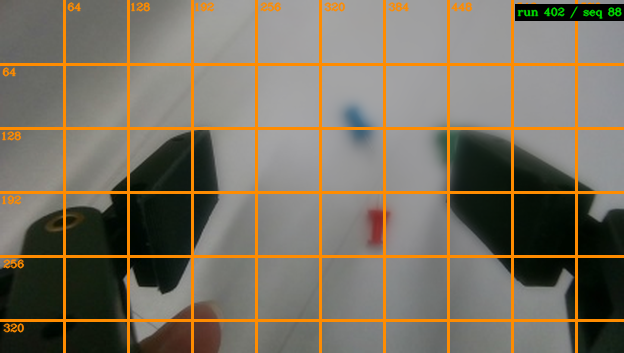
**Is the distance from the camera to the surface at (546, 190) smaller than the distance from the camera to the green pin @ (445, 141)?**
yes

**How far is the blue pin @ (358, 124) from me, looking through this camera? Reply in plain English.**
That's 140mm.

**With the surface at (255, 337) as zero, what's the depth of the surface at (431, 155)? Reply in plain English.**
26mm farther.

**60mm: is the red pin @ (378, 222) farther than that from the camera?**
yes

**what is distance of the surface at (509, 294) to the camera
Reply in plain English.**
Close to 125mm.

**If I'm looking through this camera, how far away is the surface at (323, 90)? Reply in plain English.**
Its depth is about 147mm.

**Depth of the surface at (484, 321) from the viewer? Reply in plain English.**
Around 122mm.

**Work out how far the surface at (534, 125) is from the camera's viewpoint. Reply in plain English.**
It's roughly 150mm from the lens.

